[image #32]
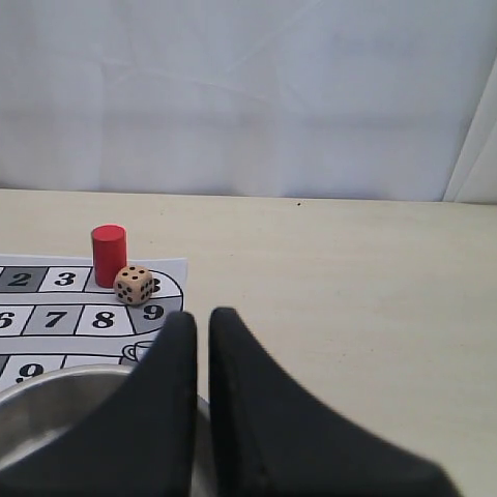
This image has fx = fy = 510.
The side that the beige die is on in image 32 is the left.
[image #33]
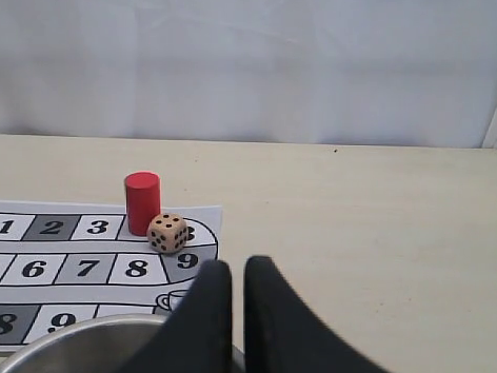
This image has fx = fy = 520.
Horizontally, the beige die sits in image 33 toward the left.
